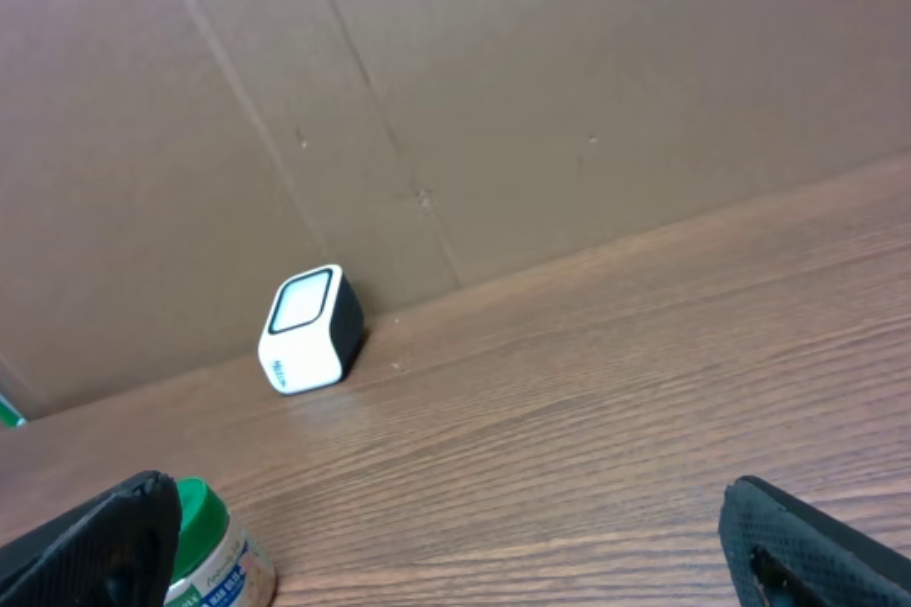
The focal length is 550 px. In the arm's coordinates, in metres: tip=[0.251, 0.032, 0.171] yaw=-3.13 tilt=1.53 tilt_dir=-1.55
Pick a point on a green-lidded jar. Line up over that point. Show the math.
Green-lidded jar: pixel (225, 574)
Where the gripper would land: below the picture
Offset right in the picture ~ -0.204 m
Offset up in the picture ~ 0.138 m
Picture right, in the arm's axes = (cos(yaw), sin(yaw)) = (cos(-3.13), sin(-3.13)) = (-1.000, -0.012)
Picture up, in the arm's axes = (-sin(yaw), cos(yaw)) = (0.012, -1.000)
Move = offset right * picture right + offset up * picture up = -0.204 * (-1.000, -0.012) + 0.138 * (0.012, -1.000) = (0.206, -0.136) m
New position = tip + move = (0.251, 0.032) + (0.206, -0.136) = (0.457, -0.104) m
Distance to move = sqrt(0.206**2 + (-0.136)**2) = 0.247 m
Lined up to begin with (within 0.02 m)? 0.247 >= 0.02, so no
